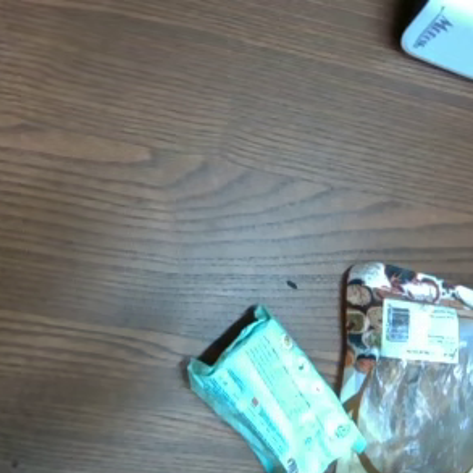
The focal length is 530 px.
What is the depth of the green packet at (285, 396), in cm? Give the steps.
Actual size ≈ 6.5 cm
Opposite edges: (238, 432), (317, 373)
Size in the image = √((317 - 238)² + (432 - 373)²) = 99 px
Distance from the camera = focal length × actual size / size in the image = 530 × 6.5 / 99 = 34.8 cm
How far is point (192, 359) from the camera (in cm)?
35.8
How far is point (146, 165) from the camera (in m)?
0.355
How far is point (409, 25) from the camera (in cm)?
36.5
